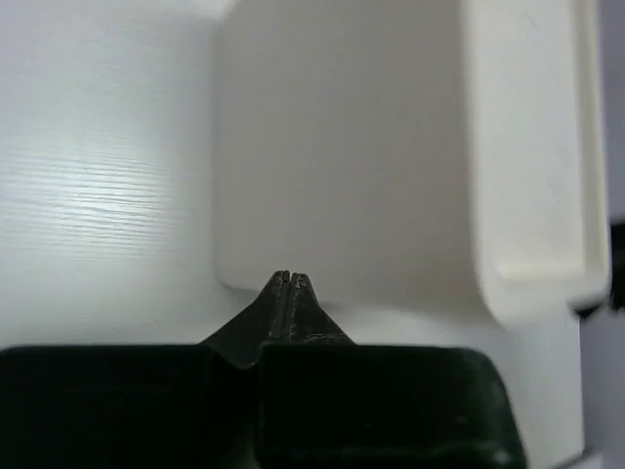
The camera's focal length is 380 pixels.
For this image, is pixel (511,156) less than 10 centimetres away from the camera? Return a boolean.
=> false
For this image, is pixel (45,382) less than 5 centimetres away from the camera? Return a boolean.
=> true
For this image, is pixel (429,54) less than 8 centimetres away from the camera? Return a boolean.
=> false
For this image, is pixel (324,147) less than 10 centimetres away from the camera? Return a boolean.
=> false
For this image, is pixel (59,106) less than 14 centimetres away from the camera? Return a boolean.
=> false
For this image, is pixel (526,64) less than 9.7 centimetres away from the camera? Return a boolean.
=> false
